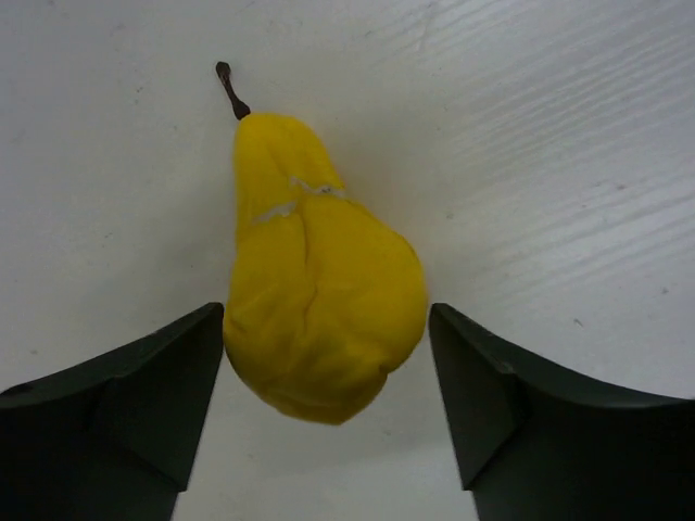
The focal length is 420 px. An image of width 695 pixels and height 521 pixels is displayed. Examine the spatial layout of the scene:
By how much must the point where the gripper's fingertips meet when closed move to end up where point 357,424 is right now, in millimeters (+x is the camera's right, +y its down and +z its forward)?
(13, 54, 38)

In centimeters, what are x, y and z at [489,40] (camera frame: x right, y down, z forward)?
(4.6, -6.9, 12.8)

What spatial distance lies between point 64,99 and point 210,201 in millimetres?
61

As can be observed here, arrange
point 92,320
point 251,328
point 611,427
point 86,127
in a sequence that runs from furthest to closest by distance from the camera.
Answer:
point 92,320 > point 86,127 > point 251,328 > point 611,427

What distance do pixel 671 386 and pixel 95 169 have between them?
9.37 inches

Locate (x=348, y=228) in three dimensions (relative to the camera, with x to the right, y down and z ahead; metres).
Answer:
(0.002, -0.011, 0.121)

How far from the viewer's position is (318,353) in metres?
0.110

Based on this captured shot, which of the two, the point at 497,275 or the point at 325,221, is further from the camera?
the point at 497,275

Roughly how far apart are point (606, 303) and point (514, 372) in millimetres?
96

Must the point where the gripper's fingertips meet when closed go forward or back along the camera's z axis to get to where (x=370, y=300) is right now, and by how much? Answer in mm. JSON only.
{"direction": "back", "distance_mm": 36}

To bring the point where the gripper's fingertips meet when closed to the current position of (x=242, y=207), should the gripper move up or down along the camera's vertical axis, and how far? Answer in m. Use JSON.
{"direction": "up", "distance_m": 0.034}

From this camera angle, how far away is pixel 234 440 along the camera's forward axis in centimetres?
19.9

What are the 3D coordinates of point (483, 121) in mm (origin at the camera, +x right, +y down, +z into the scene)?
(47, -47, 136)

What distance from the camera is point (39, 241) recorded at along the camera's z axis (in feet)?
0.561

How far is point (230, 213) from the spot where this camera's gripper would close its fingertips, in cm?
5.1

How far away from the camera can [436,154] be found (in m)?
0.141

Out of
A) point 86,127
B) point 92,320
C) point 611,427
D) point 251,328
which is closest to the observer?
point 611,427

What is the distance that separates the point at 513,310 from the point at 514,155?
2.28 inches

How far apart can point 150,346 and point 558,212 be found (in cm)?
13.3

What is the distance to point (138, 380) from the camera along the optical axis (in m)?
0.087

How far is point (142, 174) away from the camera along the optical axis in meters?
0.155

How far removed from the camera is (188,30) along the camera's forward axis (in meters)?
0.136

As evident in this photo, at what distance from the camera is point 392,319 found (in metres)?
0.115

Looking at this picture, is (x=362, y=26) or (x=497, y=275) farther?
(x=497, y=275)

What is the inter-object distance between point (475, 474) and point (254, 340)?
0.064 meters

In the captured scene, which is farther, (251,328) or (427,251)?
(427,251)

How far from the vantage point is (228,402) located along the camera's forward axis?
19.1cm
